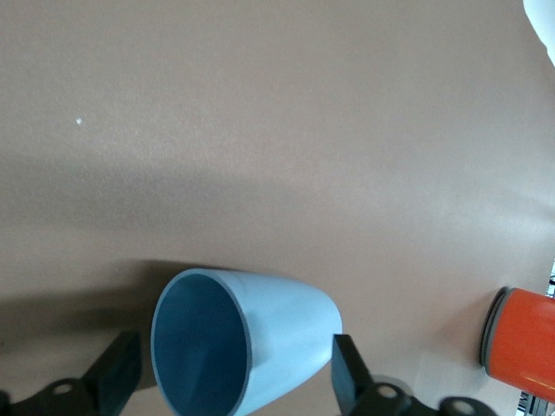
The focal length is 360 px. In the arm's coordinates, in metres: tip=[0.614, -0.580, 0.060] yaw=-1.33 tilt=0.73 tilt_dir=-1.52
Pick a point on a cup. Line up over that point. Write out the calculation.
Cup: pixel (237, 348)
Spot straight below the gripper: (236, 358)
Error right in the image ≈ 0.039 m
Error up in the image ≈ -0.035 m (measured parallel to the ground, though from here the point appears above the landing spot)
Image right, in the arm's axes = (cos(yaw), sin(yaw)) = (cos(-1.33), sin(-1.33)) = (0.238, -0.971)
Image up, in the arm's axes = (-sin(yaw), cos(yaw)) = (0.971, 0.238)
Move = error right * image right + error up * image up = 0.039 * (0.238, -0.971) + (-0.035) * (0.971, 0.238) = (-0.025, -0.046) m
Target = tip + move = (0.614, -0.580) + (-0.025, -0.046) = (0.589, -0.626) m
Length of the move = sqrt((-0.025)^2 + (-0.046)^2) = 0.052 m
Already lined up (within 0.02 m)? 0.052 >= 0.02, so no
